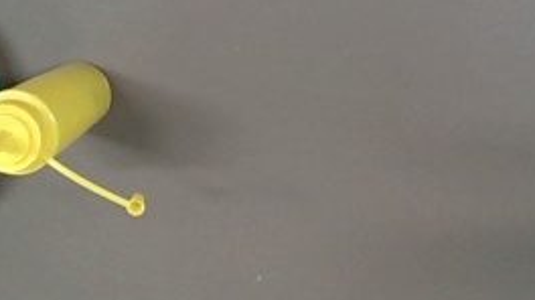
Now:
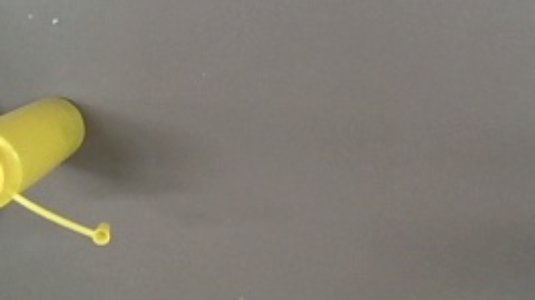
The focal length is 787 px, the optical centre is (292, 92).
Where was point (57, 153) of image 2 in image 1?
[87, 119]
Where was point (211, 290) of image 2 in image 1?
[230, 267]
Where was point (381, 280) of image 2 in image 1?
[402, 266]
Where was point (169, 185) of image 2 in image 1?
[194, 158]
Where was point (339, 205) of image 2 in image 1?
[365, 188]
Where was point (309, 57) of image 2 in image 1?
[344, 37]
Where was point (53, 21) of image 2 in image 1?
out of view
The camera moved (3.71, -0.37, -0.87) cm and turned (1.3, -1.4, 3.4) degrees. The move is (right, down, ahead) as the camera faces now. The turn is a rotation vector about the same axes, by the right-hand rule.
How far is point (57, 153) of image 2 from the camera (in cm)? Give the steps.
Same point in image 1: (87, 119)
Lens distortion: small
With the camera's turn undone = (87, 119) rotated by (-1.3, 1.4, -3.4) degrees = (110, 148)
Shift in x = 110 - 57 = 53 px
Pixels from centre = 110 - 292 = -182 px
Depth = (focal length * move right - pixels from centre * move ahead) / shift = (787 * 3.71 - (-182) * (-0.87)) / 53 = (2919.77 - 158.34) / 53 = 2761.43 / 53 = 52.1 cm
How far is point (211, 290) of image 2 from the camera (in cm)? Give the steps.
Same point in image 1: (230, 267)
Lens distortion: small
With the camera's turn undone = (230, 267) rotated by (-1.3, 1.4, -3.4) degrees = (260, 288)
Shift in x = 260 - 211 = 49 px
Pixels from centre = 260 - 292 = -32 px
Depth = (focal length * move right - pixels from centre * move ahead) / shift = (787 * 3.71 - (-32) * (-0.87)) / 49 = (2919.77 - 27.84) / 49 = 2891.93 / 49 = 59.0 cm
